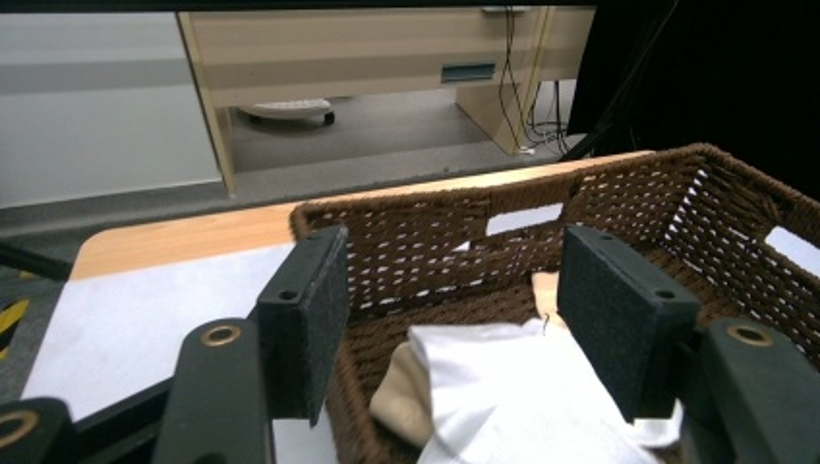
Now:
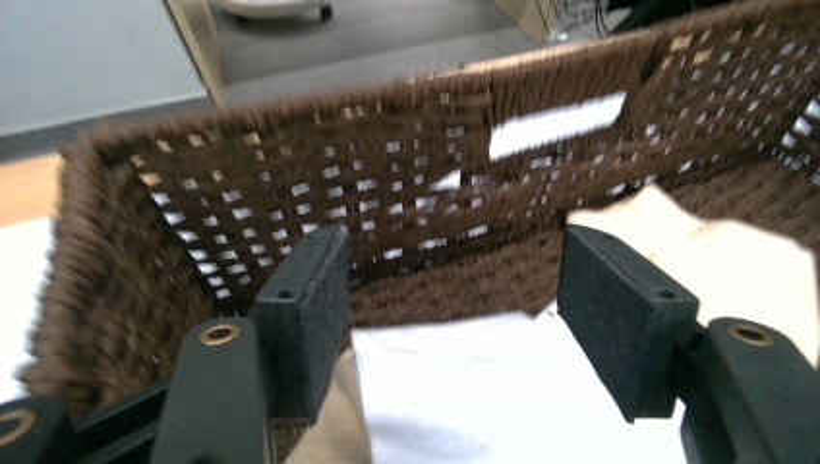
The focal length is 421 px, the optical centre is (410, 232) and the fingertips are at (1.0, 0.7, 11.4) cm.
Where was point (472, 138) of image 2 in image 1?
[478, 222]
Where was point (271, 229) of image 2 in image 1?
[362, 267]
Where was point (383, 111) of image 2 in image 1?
[434, 205]
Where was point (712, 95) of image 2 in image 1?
[613, 207]
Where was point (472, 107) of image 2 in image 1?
[479, 206]
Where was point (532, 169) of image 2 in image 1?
[511, 242]
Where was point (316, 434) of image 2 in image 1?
[388, 392]
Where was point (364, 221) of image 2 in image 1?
[413, 268]
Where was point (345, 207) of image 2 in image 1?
[404, 258]
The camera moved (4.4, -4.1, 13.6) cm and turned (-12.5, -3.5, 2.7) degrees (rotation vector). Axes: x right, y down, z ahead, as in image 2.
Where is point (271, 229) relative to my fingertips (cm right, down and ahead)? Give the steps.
Match in image 1: (362, 267)
Lens distortion: small
Corrected for the turn = (362, 267) rotated by (12.5, 3.5, -2.7) degrees = (387, 176)
Disparity in x = 387 - 271 = 116 px
Pixels from centre = 387 - 410 = -23 px
Depth = (focal length * move right - pixels from centre * move ahead) / disparity = (421 * 4.4 - (-23) * 13.6) / 116 = (1852.4 - (-312.8)) / 116 = 2165.2 / 116 = 18.7 cm
Right of the camera = (x - centre x) * depth / focal length = (271 - 410) * 18.7 / 421 = -6.2 cm
Down from the camera = (y - centre y) * depth / focal length = (229 - 232) * 18.7 / 421 = -0.1 cm
From the fingertips = (right, down, depth) - fingertips = (-6.2, -0.1, 18.7) - (1.0, 0.7, 11.4) = (-7.2, -0.8, 7.3) cm
Between the fingers? no
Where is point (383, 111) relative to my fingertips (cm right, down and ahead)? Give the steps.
Match in image 1: (434, 205)
Lens distortion: small
Corrected for the turn = (434, 205) rotated by (12.5, 3.5, -2.7) degrees = (458, 108)
Disparity in x = 458 - 383 = 75 px
Pixels from centre = 458 - 410 = 48 px
Depth = (focal length * move right - pixels from centre * move ahead) / disparity = (421 * 4.4 - 48 * 13.6) / 75 = (1852.4 - 652.8) / 75 = 1199.6 / 75 = 16.0 cm
Right of the camera = (x - centre x) * depth / focal length = (383 - 410) * 16.0 / 421 = -1.0 cm
Down from the camera = (y - centre y) * depth / focal length = (111 - 232) * 16.0 / 421 = -4.6 cm
From the fingertips = (right, down, depth) - fingertips = (-1.0, -4.6, 16.0) - (1.0, 0.7, 11.4) = (-2.0, -5.3, 4.6) cm
Between the fingers? no
